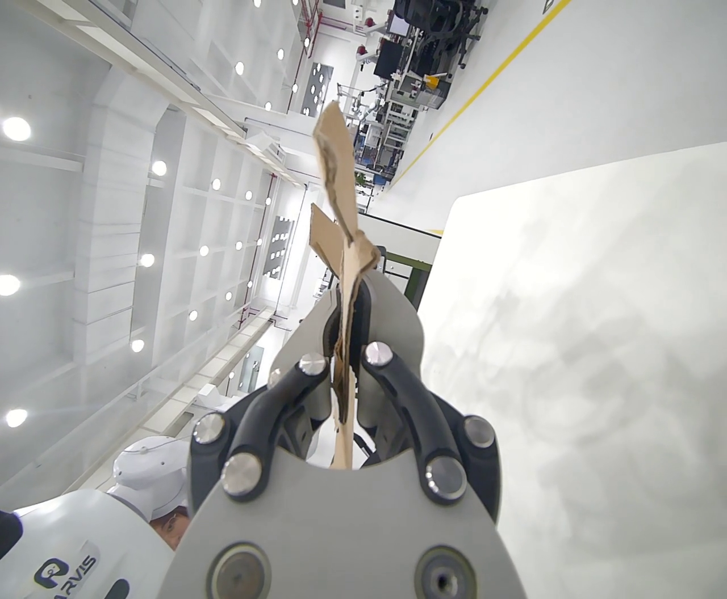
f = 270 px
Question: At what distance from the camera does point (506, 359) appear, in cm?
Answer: 33.3 cm.

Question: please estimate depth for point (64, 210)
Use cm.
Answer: 316.0 cm.

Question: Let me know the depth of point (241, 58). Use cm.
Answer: 473.6 cm.

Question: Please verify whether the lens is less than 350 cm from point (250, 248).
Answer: No.

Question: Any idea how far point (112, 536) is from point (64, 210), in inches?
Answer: 182.1 in.

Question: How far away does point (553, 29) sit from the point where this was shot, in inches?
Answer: 58.5 in.

